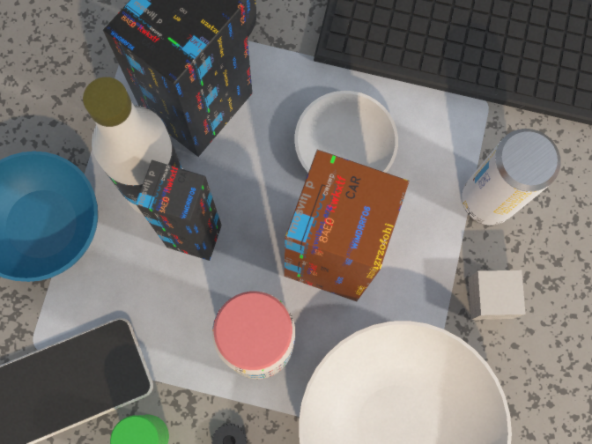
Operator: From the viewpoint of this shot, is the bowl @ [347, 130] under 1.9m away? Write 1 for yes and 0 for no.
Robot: 1
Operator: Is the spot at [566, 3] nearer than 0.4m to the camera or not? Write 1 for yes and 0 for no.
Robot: 0
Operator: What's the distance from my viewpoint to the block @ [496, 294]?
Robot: 0.725m.
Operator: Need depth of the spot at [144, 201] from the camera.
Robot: 0.601m.
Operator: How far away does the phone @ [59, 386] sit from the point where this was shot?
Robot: 0.731m.
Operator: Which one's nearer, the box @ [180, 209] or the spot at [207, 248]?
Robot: The box @ [180, 209].
